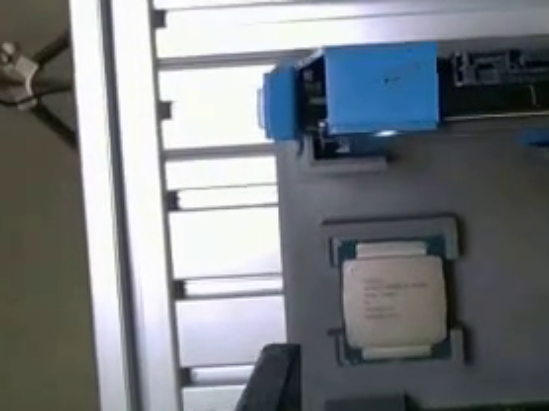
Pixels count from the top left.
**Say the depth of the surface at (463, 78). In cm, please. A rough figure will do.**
18 centimetres

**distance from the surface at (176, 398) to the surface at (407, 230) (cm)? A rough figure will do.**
13 centimetres

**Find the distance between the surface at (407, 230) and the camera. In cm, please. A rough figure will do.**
32 centimetres

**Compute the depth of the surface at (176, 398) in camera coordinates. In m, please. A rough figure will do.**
0.36 metres

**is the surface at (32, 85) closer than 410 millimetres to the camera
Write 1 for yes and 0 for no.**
0

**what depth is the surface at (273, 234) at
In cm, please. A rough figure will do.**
34 centimetres

